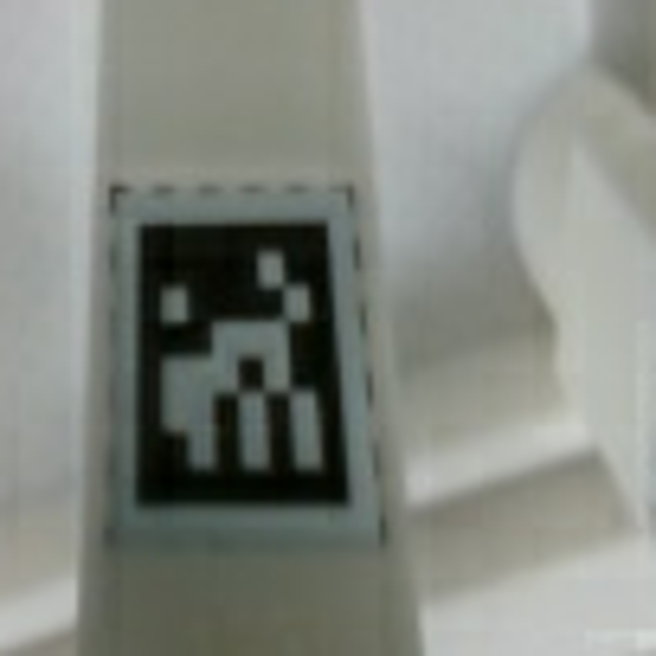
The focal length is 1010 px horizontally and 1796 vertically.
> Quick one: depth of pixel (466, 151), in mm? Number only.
255
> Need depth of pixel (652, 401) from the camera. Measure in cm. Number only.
20.5
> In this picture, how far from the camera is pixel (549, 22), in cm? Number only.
25.3
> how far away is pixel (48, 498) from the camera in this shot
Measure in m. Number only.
0.246
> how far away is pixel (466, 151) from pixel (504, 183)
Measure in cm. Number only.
1.1
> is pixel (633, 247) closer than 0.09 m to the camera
No
